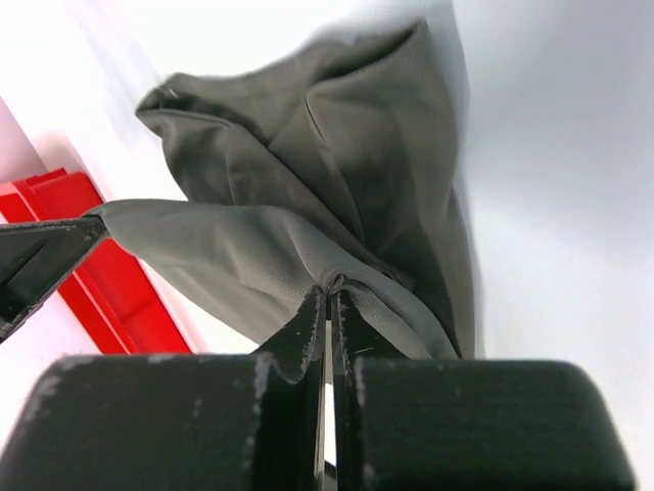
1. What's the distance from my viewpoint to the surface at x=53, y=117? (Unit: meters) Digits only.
0.497
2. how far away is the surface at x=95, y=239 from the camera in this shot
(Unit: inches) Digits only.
11.0
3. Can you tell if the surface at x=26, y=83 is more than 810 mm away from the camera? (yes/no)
no
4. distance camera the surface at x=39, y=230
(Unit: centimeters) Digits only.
26.3
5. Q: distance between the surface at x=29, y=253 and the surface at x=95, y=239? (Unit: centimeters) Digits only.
4.0
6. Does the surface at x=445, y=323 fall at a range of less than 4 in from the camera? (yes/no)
no
